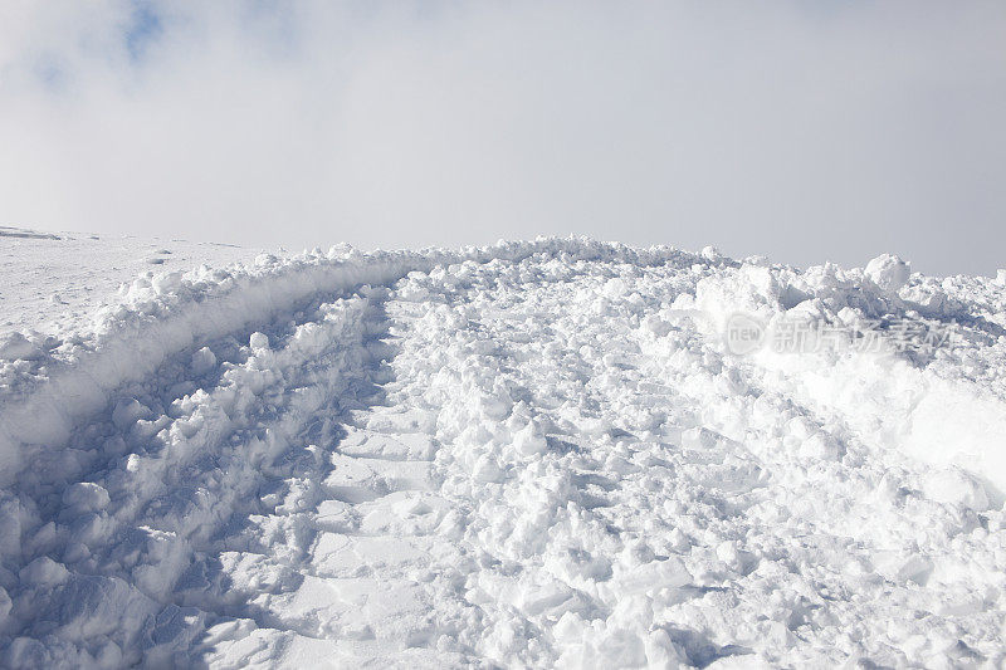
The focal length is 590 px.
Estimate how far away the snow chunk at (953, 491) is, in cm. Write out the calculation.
Edges: (922, 478), (992, 496)
True size ≈ 38.8 cm
Size in the image = √((992 - 922)² + (496 - 478)²) = 72 px
Distance = focal length · true size / size in the image = 590 · 38.8 / 72 = 317.9 cm
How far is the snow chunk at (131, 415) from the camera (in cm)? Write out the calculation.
Edges: (114, 425), (147, 406)
True size ≈ 21.9 cm
Size in the image = √((147 - 114)² + (425 - 406)²) = 38 px
Distance = focal length · true size / size in the image = 590 · 21.9 / 38 = 340.0 cm
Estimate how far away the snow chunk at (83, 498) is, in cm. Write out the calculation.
Edges: (63, 498), (110, 498)
True size ≈ 22.2 cm
Size in the image = 110 - 63 = 47 px
Distance = focal length · true size / size in the image = 590 · 22.2 / 47 = 278.7 cm
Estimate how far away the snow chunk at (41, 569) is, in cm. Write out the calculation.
Edges: (18, 574), (69, 574)
True size ≈ 20.7 cm
Size in the image = 69 - 18 = 51 px
Distance = focal length · true size / size in the image = 590 · 20.7 / 51 = 239.5 cm
